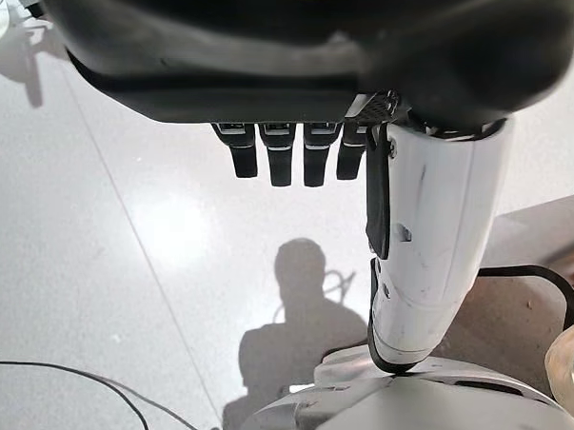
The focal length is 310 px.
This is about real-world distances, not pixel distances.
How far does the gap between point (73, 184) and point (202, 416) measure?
0.511m

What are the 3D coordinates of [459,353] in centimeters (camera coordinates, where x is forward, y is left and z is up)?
(53.6, -29.9, -24.0)

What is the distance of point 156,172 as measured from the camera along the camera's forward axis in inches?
25.98

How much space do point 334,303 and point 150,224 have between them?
0.388m

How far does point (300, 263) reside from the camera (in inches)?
23.39

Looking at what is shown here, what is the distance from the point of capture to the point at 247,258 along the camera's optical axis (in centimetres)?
60.1

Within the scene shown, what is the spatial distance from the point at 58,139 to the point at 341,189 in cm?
61.6

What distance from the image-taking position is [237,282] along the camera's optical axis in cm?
58.7

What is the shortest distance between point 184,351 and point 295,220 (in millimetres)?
306

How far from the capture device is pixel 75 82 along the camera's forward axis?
72.8 cm

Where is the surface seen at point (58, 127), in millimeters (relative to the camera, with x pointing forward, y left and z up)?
(694, 498, 191)

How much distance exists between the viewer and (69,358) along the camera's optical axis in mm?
563

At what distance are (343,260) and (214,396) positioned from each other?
1.046ft

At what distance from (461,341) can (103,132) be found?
2.705 ft

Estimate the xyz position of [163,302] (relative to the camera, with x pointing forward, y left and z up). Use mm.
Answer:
(580, 224, -159)

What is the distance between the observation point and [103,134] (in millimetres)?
689

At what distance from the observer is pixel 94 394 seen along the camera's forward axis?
1.789 ft

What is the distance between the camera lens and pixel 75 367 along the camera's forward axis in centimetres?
55.9
